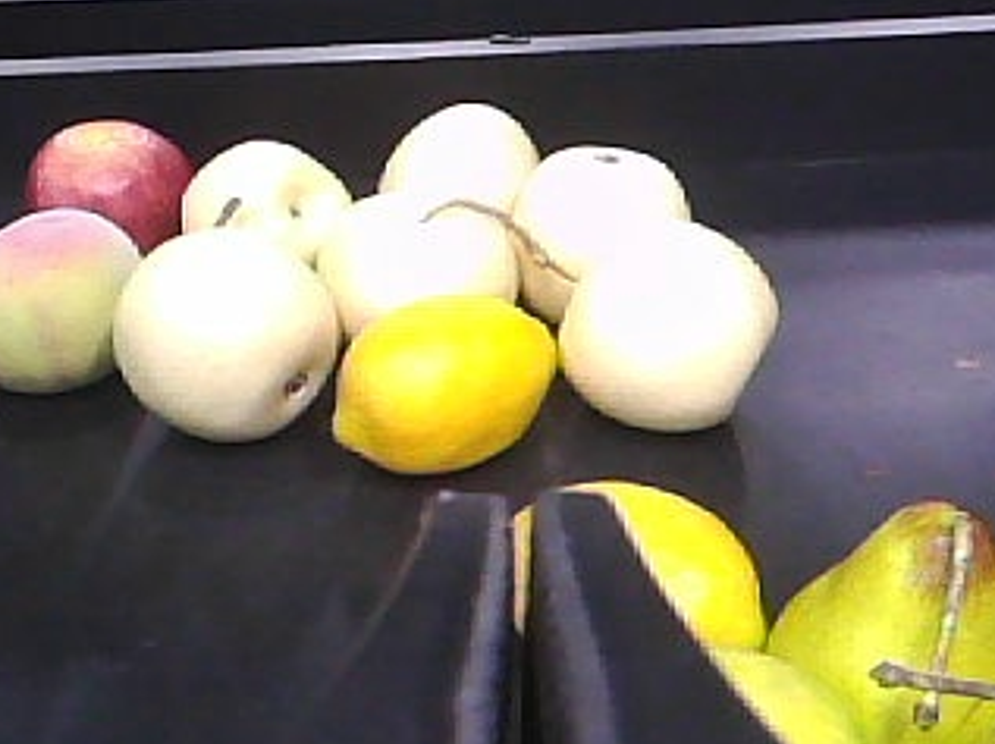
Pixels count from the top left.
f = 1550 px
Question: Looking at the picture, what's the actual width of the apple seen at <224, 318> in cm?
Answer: 8.4

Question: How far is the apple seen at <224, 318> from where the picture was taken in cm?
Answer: 58.6

